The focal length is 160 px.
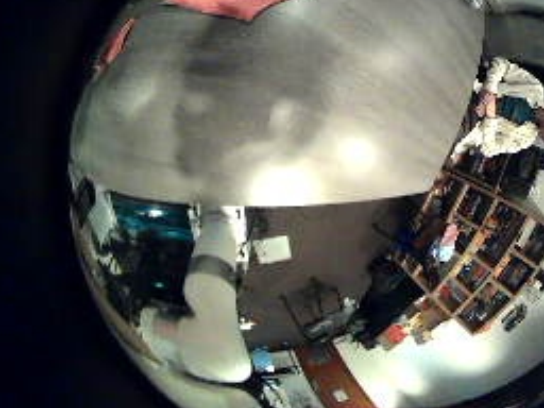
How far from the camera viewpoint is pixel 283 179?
281mm

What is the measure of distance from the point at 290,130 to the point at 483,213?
2.113 meters

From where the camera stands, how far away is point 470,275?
727mm

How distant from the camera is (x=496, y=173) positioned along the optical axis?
42.5 cm

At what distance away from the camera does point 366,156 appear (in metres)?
0.258

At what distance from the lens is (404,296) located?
4.718 feet

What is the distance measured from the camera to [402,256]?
5.382ft

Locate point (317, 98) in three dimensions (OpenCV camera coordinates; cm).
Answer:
(5.6, -16.1, 21.0)

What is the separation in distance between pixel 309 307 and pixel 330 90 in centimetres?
254.3

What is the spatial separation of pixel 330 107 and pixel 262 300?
2.130 metres

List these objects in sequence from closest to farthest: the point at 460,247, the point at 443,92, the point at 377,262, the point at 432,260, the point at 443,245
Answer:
the point at 443,92 < the point at 443,245 < the point at 432,260 < the point at 460,247 < the point at 377,262

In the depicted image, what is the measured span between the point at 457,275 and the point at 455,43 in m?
2.183

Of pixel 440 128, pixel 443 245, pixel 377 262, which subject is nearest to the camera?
pixel 440 128

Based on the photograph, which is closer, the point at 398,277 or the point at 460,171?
the point at 460,171

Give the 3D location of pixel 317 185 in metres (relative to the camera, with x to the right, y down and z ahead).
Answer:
(0.082, -0.033, 0.290)

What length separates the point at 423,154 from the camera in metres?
0.251

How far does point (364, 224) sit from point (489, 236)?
4.662 ft

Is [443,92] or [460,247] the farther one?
[460,247]

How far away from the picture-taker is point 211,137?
24.4 centimetres

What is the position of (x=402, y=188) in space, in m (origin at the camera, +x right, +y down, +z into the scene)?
(0.316, -0.031, 0.303)

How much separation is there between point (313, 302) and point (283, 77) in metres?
2.472

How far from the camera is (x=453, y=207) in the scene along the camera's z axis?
2.948 ft

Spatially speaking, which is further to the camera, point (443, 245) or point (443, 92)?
point (443, 245)
